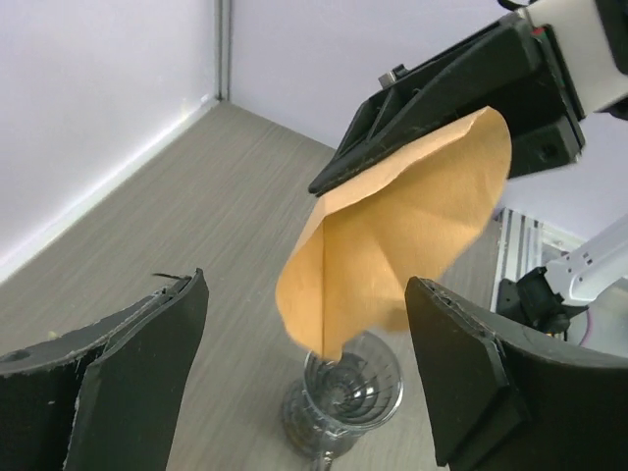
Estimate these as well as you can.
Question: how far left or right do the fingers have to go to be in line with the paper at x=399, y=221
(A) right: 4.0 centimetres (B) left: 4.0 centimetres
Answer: A

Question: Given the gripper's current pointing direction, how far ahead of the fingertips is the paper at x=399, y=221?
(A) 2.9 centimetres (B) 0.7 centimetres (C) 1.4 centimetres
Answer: A

